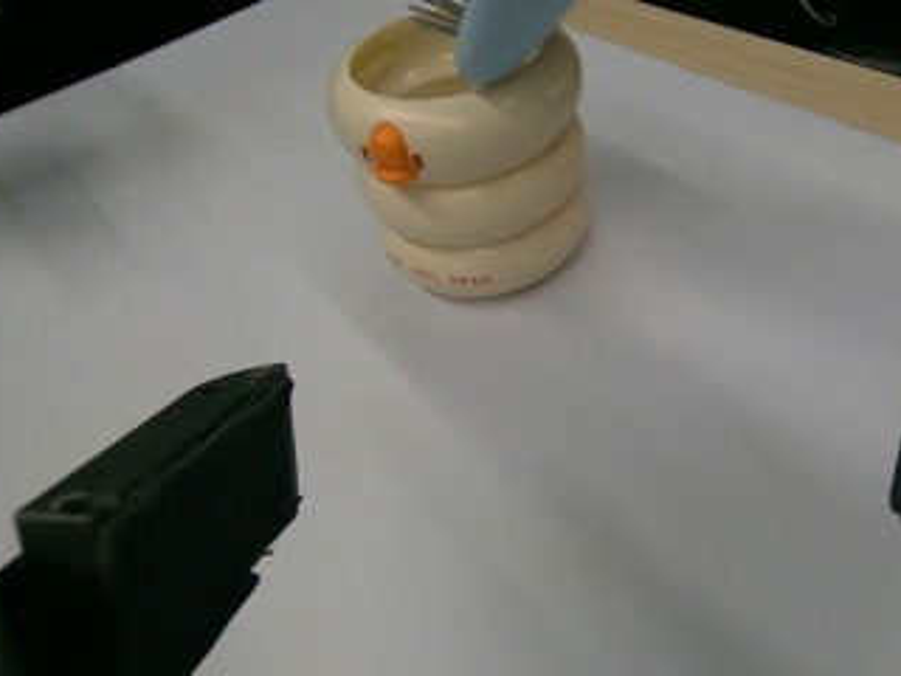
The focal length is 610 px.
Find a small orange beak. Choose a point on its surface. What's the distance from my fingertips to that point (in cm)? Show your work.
Where the fingertips would meet: pixel (579, 373), depth ≈ 11.2 cm
Small orange beak: pixel (389, 153), depth ≈ 21.8 cm
Ahead = object depth - fingertip depth = 21.8 - 11.2 = 10.6 cm
Right of the fingertips ≈ -5.9 cm
Down from the fingertips ≈ -7.2 cm
Distance = sqrt(ahead^2 + right^2 + down^2) = sqrt(10.6^2 + (-5.9)^2 + (-7.2)^2) = 14.1 cm
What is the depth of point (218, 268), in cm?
33.0
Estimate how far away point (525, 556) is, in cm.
21.1
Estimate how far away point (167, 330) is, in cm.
30.5
